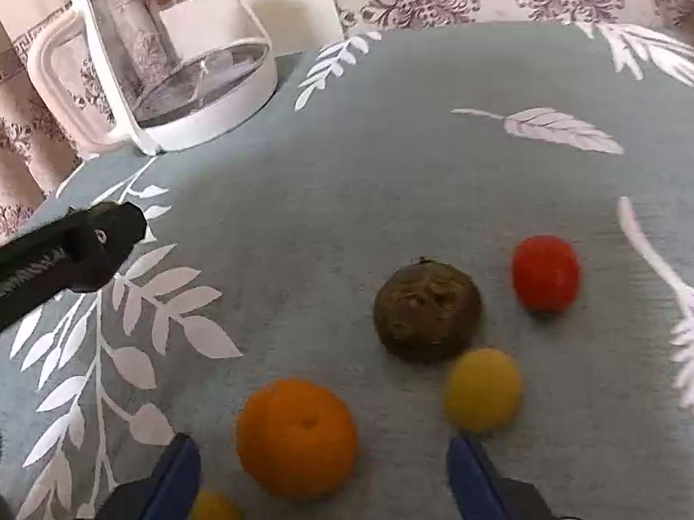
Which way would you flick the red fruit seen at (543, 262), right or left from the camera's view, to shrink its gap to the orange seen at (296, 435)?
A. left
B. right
A
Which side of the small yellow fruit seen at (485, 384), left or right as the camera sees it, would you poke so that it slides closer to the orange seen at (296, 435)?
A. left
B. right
B
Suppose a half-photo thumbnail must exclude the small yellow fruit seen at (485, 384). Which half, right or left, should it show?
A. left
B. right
A
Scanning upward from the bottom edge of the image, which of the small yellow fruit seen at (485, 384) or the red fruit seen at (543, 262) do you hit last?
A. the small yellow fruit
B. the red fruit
B
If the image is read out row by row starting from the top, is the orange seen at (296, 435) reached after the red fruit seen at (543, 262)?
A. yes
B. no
A
